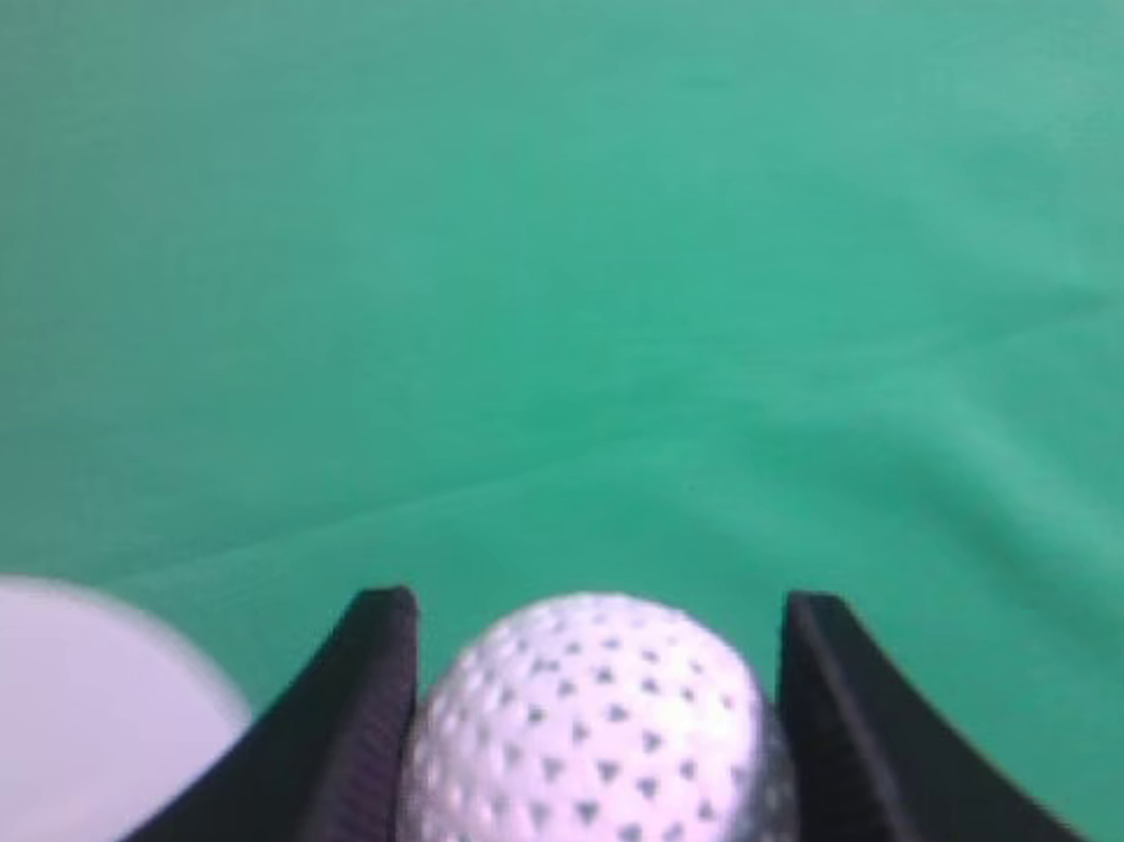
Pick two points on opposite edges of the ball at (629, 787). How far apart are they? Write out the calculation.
Actual span ≈ 3.4 cm
Endpoints: (406, 787), (792, 787)
Apparent span = 792 - 406 = 386 px
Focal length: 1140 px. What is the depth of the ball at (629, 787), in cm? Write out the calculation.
Distance from the camera = focal length · actual span / apparent span = 1140 · 3.4 / 386 = 10.0 cm
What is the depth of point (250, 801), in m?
0.079
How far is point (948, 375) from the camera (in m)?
0.239
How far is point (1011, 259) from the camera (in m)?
0.237
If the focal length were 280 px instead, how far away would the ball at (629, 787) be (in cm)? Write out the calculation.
Distance from the camera = focal length · actual span / apparent span = 280 · 3.4 / 386 = 2.5 cm
